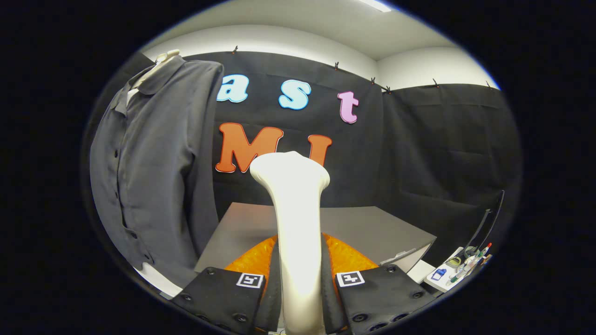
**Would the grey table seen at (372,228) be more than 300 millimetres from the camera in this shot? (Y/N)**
Y

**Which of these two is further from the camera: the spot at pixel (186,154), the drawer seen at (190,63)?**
Not visible

